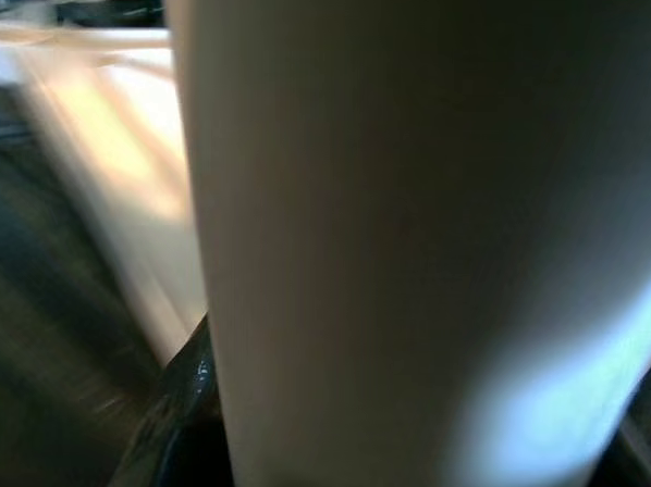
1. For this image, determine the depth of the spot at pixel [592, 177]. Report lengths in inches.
2 in
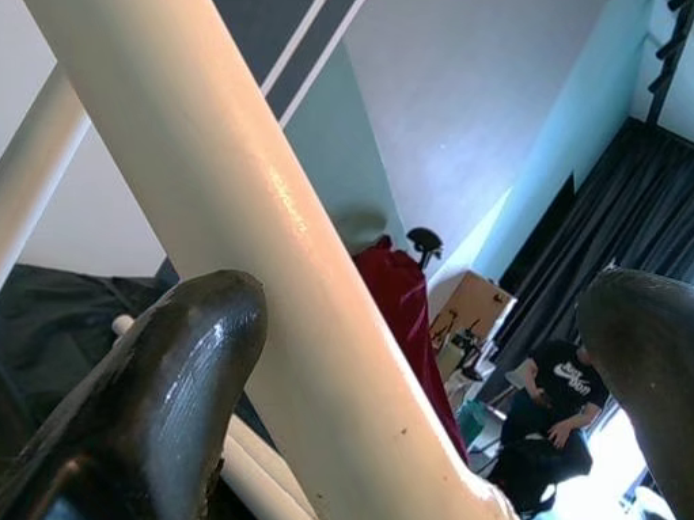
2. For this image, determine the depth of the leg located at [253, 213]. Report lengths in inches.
4 in
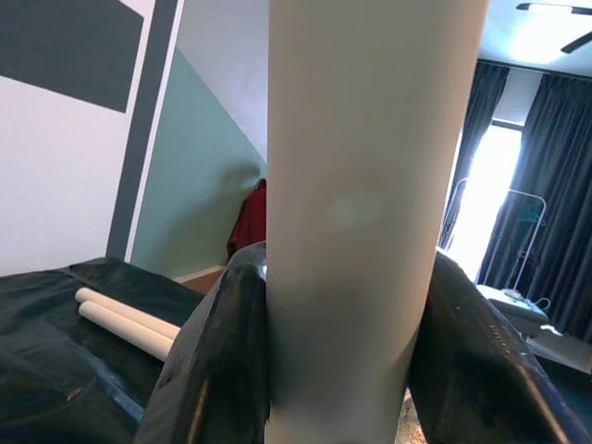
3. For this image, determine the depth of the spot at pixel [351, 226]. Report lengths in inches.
2 in
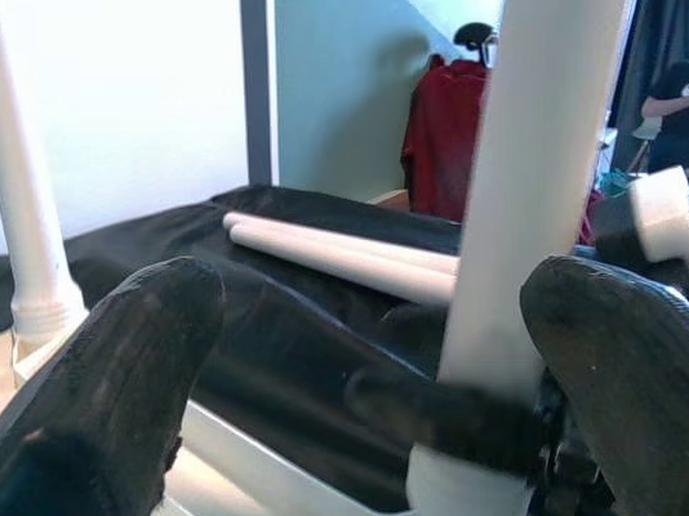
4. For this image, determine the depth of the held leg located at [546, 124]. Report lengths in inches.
6 in
